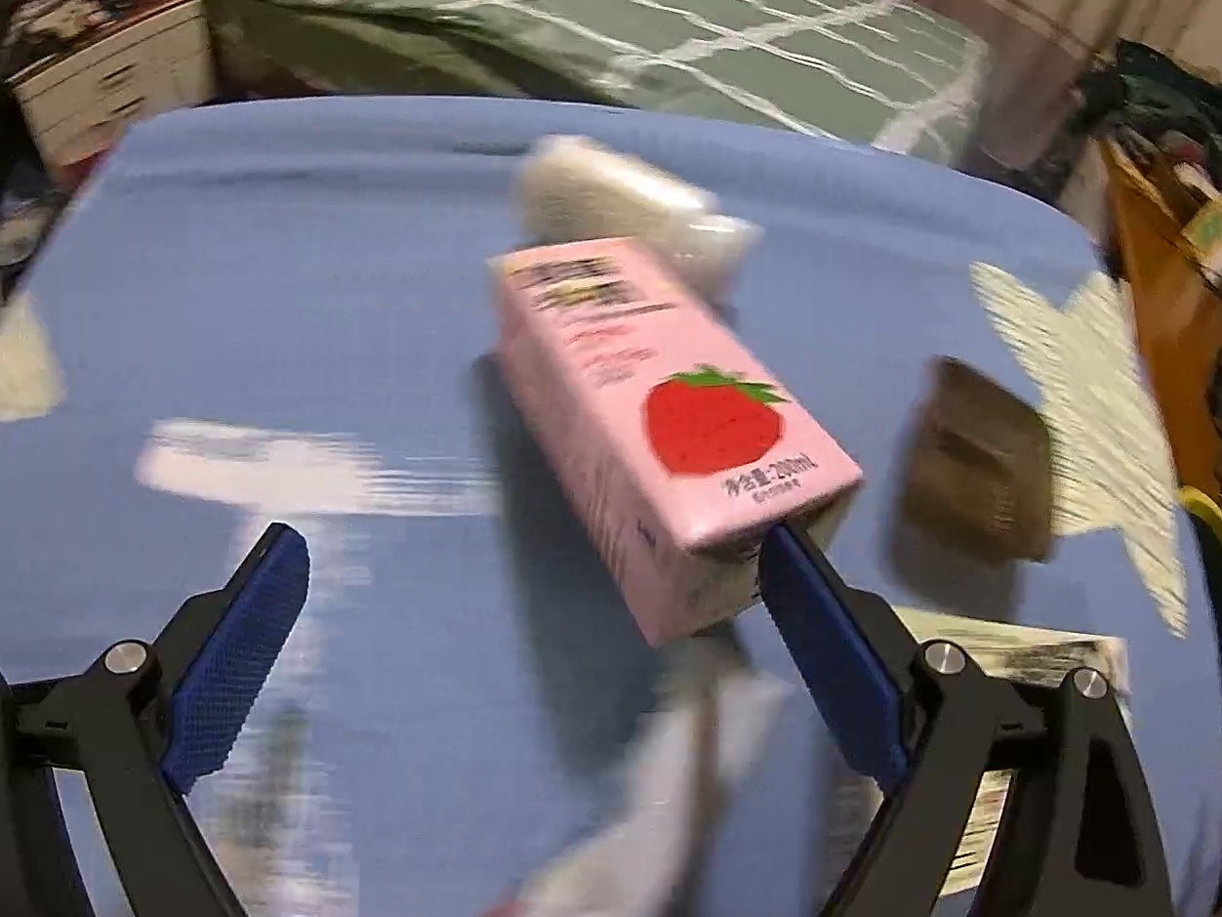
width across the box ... 5.5 cm
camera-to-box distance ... 11.9 cm
